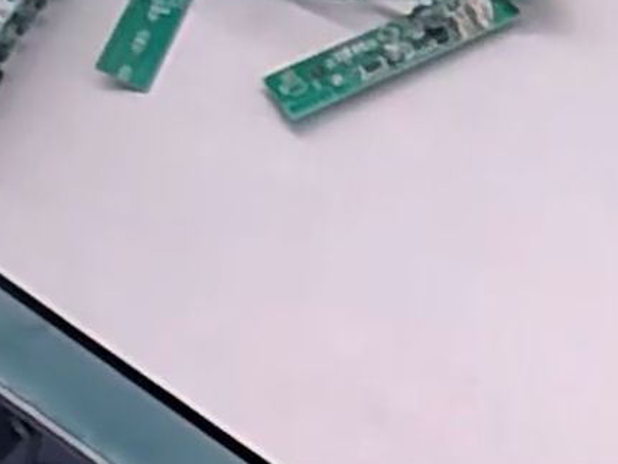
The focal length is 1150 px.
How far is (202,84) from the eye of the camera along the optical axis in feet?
1.195

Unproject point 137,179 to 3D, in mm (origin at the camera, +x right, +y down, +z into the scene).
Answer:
(-50, -16, 345)

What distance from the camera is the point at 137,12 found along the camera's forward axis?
0.378m

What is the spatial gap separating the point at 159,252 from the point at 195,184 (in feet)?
0.085

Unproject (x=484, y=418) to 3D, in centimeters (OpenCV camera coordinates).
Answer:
(4.4, 4.7, 29.0)

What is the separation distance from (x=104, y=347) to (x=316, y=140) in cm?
8.8

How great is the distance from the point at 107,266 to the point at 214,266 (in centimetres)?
2.9

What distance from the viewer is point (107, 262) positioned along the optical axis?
12.86 inches

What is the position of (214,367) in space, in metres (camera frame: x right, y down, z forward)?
(-0.024, 0.035, 0.305)

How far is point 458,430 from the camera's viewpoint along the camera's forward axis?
0.947ft

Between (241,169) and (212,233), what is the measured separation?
24 millimetres

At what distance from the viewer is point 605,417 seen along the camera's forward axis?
0.937 feet

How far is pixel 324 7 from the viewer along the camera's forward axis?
37.7 cm

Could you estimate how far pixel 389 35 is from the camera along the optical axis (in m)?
0.359

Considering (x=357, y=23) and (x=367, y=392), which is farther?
(x=357, y=23)

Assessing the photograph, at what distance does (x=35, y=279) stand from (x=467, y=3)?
15.3 centimetres

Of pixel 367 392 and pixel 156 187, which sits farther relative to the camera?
pixel 156 187

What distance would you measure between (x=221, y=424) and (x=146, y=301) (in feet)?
0.142

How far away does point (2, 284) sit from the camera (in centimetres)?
32.5

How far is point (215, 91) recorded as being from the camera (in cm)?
36.1
